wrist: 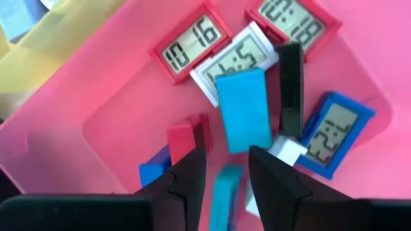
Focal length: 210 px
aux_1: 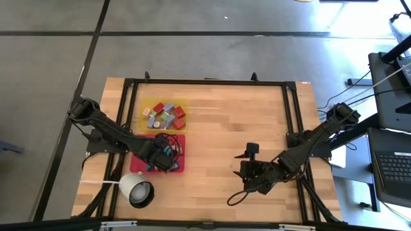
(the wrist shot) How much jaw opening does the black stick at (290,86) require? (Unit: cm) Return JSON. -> {"estimate_cm": 1.4}
